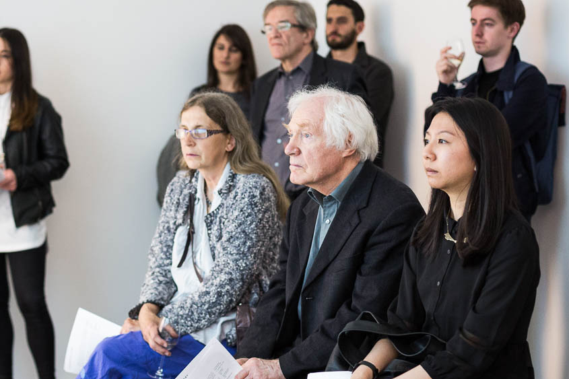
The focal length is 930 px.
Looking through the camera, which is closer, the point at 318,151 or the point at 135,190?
the point at 318,151

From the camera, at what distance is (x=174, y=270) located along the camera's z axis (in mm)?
3131

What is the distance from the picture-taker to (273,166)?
4477mm

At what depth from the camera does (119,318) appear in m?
5.01

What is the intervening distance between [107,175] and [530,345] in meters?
2.34

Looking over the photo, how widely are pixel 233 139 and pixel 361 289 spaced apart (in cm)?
81

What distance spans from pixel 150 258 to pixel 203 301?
0.40 meters

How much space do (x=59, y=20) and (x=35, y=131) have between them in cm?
70

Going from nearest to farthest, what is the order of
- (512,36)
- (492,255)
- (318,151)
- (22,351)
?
(492,255)
(318,151)
(512,36)
(22,351)

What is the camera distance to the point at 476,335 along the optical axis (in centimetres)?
212

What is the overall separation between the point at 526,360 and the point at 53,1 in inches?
135

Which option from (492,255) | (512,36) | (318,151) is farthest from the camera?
(512,36)

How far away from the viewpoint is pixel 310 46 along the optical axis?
15.0 feet

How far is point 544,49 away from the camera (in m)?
3.96

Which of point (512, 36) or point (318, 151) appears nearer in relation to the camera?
point (318, 151)

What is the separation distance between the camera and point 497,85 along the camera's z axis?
380cm

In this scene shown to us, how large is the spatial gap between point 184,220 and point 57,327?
6.60ft

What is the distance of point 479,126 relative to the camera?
2.26 meters

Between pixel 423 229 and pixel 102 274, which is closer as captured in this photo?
pixel 423 229

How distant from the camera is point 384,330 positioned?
88.0 inches

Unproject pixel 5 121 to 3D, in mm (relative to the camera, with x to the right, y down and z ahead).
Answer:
(-1354, -331, 4440)

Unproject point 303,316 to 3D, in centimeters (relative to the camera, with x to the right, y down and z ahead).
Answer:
(5, 36, 266)

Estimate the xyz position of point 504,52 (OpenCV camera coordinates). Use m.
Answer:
(0.90, -0.56, 3.87)
